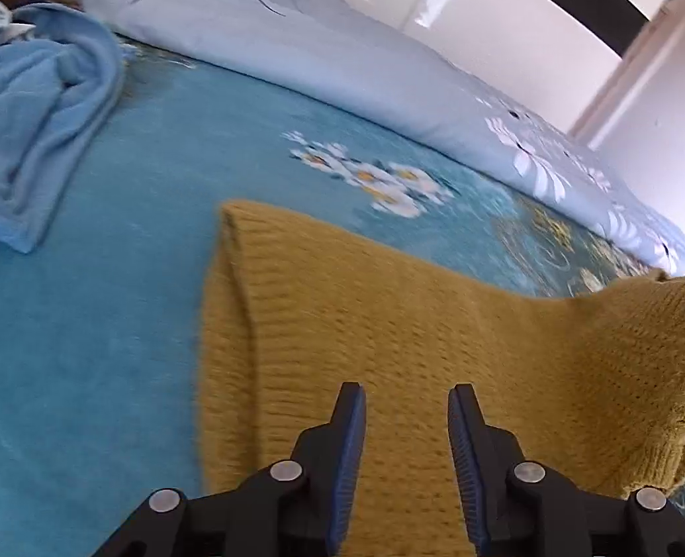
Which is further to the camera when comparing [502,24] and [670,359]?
[502,24]

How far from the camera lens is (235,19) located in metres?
0.57

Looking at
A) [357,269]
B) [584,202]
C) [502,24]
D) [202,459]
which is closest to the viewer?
[202,459]

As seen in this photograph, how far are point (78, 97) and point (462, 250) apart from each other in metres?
0.45

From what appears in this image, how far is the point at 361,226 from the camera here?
0.40 m

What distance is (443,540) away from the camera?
17.0 cm

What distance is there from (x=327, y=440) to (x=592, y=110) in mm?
4137

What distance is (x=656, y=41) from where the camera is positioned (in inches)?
93.98

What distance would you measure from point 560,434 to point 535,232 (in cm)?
42.0

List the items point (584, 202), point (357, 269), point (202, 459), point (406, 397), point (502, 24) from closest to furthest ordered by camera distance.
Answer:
point (202, 459)
point (406, 397)
point (357, 269)
point (584, 202)
point (502, 24)

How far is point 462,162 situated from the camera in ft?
2.13

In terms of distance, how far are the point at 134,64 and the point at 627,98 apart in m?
3.87

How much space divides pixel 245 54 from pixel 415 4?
139.7 cm

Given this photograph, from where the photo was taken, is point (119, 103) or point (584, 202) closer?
point (119, 103)

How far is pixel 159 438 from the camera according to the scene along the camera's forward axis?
183 mm

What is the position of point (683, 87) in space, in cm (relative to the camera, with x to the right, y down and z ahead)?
(267.0, -160.1, 213.9)

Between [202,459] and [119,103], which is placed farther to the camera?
[119,103]

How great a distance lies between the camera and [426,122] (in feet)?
2.02

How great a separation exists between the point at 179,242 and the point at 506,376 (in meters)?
0.26

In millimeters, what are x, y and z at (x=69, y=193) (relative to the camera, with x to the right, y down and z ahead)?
(-220, -66, 265)

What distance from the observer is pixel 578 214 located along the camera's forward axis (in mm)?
706

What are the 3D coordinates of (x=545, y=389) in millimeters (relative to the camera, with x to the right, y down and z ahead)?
(148, 83, 265)

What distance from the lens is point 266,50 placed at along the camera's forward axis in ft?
1.84
